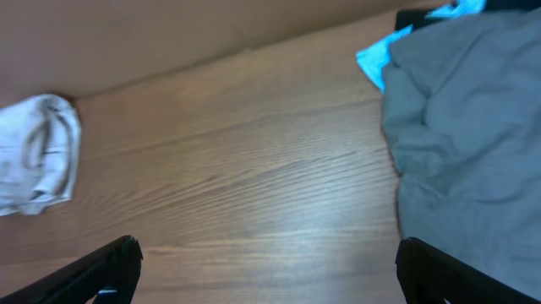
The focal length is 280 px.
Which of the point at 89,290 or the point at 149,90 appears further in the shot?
the point at 149,90

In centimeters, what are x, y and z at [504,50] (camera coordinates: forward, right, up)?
(39.4, 34.3, 14.6)

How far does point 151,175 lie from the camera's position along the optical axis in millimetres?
575

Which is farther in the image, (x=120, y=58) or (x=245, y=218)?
(x=120, y=58)

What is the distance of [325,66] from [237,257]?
392mm

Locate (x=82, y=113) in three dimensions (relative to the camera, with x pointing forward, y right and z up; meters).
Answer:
(0.669, -0.456, 0.092)

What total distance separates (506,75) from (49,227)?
2.986ft

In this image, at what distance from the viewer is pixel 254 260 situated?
0.479 m

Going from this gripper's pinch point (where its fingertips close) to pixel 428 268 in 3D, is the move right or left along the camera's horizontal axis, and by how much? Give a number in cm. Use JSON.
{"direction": "right", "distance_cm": 4.6}

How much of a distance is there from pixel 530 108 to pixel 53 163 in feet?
2.881

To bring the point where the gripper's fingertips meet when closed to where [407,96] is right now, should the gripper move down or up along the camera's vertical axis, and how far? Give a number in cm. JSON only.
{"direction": "up", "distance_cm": 12.1}

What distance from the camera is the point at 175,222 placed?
536 mm

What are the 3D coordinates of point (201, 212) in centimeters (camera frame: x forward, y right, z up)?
(52.6, -12.7, -11.8)

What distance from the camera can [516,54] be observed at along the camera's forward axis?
389 mm

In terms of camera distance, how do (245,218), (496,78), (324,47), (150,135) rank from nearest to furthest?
1. (496,78)
2. (245,218)
3. (324,47)
4. (150,135)

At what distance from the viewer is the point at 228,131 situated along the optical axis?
549 millimetres

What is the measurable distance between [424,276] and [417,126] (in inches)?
15.10

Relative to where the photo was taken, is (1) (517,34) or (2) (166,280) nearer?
(1) (517,34)

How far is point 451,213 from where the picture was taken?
0.380 meters

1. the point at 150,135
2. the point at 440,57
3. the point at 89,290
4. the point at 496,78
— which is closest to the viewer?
the point at 89,290

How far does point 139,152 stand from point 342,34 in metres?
0.490

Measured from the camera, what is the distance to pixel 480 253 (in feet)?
1.190

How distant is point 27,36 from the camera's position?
469 mm

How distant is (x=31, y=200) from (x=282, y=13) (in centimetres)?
66.5

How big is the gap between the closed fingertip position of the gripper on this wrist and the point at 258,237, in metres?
0.410

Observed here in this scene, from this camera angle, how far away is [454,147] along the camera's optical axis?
388 millimetres

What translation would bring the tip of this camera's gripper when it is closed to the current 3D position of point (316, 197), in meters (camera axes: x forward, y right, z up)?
(0.381, 0.085, -0.045)
